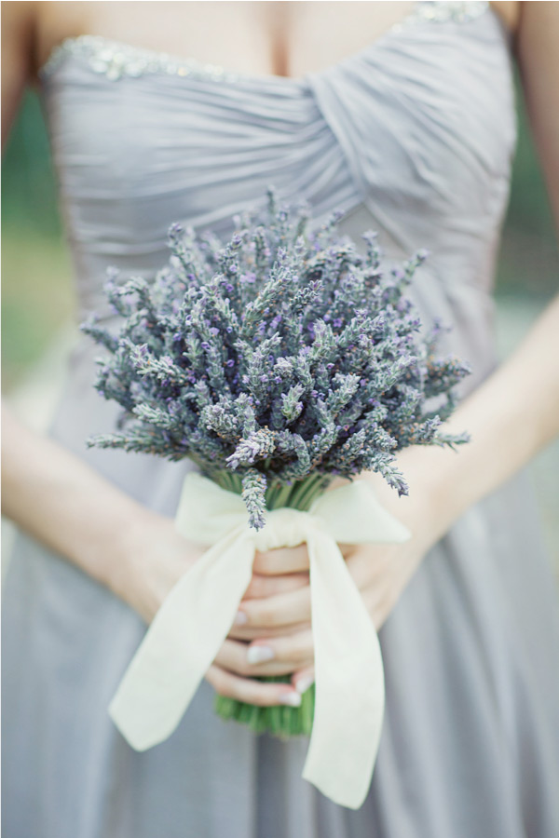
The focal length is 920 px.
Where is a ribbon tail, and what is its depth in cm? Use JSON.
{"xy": [342, 681], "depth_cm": 48.3}
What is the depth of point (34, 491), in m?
0.611
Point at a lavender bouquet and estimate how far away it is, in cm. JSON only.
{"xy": [275, 372], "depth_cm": 42.7}
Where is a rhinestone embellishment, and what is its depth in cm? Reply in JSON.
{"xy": [129, 60], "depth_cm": 64.3}
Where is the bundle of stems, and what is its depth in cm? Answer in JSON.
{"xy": [276, 713], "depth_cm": 53.3}
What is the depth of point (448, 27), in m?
0.646
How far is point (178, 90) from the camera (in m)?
0.641
